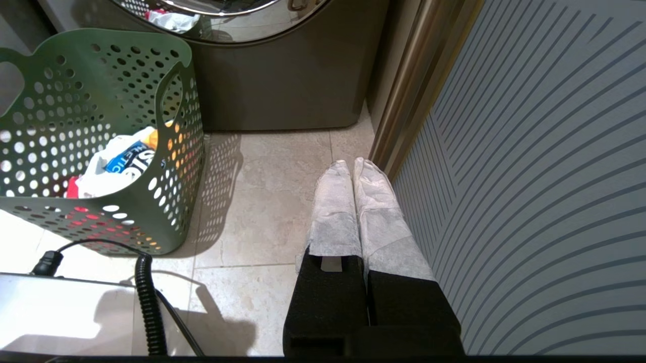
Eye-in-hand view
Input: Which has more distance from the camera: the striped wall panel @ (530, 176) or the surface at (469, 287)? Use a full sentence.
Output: Given the surface at (469, 287) and the striped wall panel @ (530, 176), the farther one from the lens is the surface at (469, 287).
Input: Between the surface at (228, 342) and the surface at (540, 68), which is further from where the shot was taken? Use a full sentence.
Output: Between the surface at (228, 342) and the surface at (540, 68), the one that lies farther from the camera is the surface at (228, 342).
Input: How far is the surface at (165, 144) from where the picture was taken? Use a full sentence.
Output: From the viewpoint of this photo, the surface at (165, 144) is 533 mm away.
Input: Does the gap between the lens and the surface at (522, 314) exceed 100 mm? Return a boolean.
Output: True
